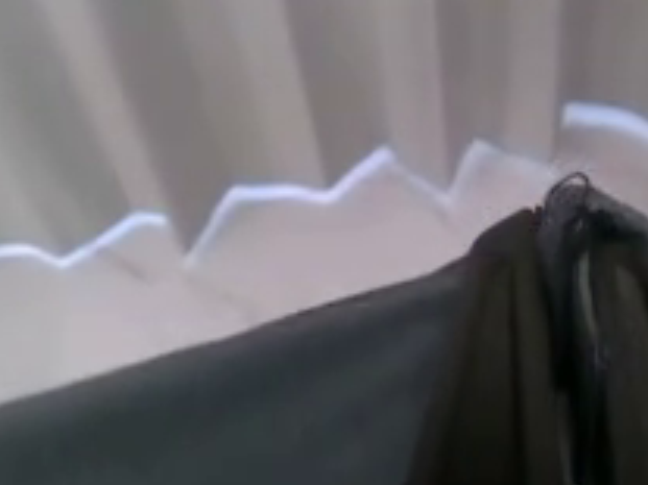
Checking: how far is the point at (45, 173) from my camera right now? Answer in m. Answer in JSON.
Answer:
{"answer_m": 1.52}
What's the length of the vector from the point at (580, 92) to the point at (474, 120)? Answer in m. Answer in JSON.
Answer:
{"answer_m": 0.19}
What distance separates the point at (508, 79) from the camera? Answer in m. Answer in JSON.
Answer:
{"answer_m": 1.52}
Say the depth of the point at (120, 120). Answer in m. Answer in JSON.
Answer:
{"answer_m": 1.44}
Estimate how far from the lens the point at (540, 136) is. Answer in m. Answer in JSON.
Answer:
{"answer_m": 1.59}
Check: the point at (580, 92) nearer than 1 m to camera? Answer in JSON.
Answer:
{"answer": false}
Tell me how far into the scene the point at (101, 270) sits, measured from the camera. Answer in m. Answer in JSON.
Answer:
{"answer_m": 1.60}
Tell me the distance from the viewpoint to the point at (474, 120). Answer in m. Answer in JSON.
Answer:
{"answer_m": 1.58}
